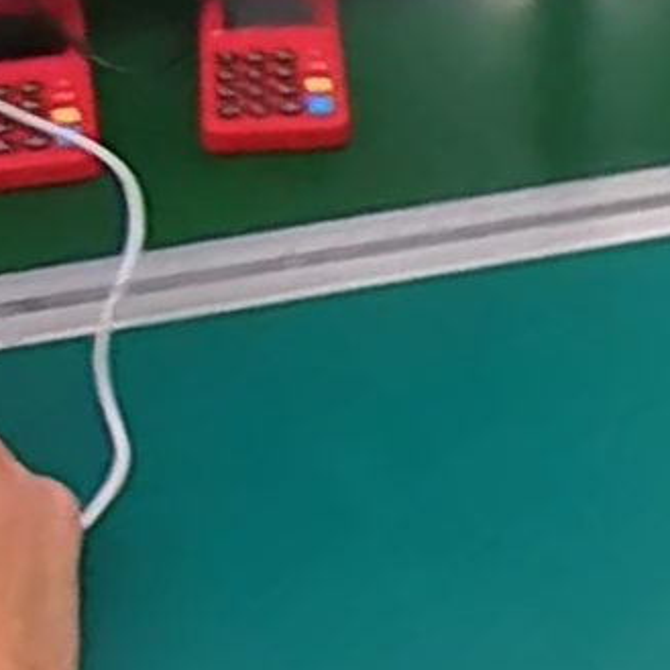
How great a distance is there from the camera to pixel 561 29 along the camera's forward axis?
113.8 cm

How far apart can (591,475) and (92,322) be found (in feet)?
0.71

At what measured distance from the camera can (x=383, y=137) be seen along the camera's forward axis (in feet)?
2.87

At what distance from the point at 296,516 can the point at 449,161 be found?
35.6cm

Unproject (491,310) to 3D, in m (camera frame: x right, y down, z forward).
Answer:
(0.068, -0.011, 0.663)

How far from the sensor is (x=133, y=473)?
604 mm

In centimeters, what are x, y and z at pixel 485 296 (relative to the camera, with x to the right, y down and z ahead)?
(6.6, -1.7, 66.7)

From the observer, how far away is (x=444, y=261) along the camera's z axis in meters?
0.67

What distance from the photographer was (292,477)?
62.8cm

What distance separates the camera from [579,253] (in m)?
0.68

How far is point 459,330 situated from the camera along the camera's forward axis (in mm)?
658

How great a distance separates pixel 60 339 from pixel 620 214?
0.842 feet

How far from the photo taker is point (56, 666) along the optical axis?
508 mm

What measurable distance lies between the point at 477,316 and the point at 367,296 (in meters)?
0.05

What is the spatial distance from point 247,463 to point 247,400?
0.085ft

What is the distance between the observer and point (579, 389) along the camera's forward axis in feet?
2.14

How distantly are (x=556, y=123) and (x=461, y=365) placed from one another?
0.44 meters

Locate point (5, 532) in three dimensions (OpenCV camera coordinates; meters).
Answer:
(-0.108, 0.064, 0.524)
